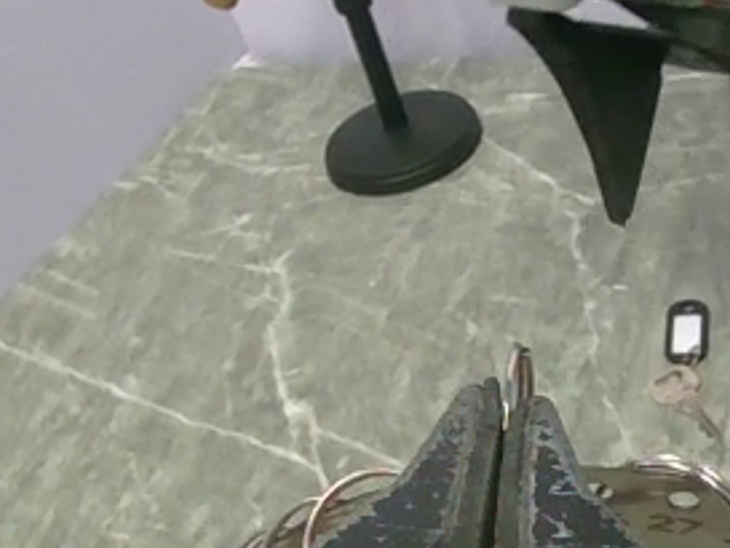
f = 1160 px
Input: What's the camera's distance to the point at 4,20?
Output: 32.3 inches
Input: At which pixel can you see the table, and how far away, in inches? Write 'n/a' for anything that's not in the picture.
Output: 683,338, 22.5 inches
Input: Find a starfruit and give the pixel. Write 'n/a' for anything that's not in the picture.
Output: n/a
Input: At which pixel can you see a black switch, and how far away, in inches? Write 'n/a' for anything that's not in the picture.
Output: n/a
